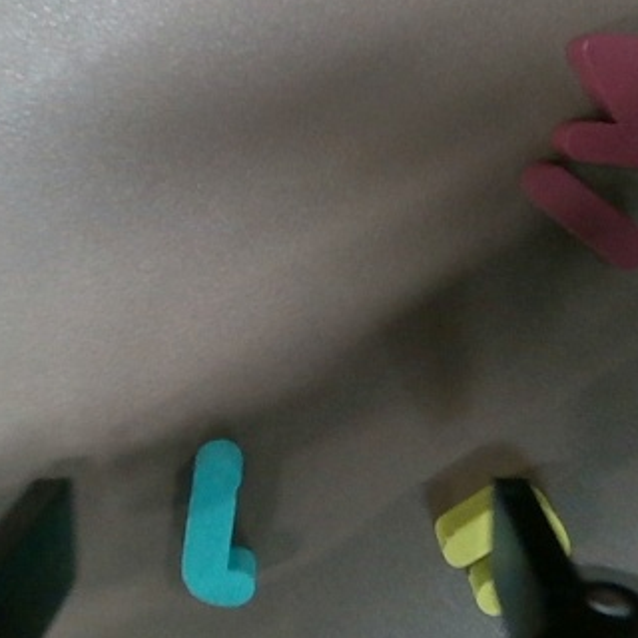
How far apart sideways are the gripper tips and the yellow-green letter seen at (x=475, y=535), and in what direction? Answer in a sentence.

In the left-right direction, the yellow-green letter seen at (x=475, y=535) is displaced from the claw by 40 mm to the right.

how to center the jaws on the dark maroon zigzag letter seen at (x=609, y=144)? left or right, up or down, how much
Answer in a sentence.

The in-plane displacement between the gripper axis and the dark maroon zigzag letter seen at (x=609, y=144) amounts to 63 mm to the right and 76 mm up.

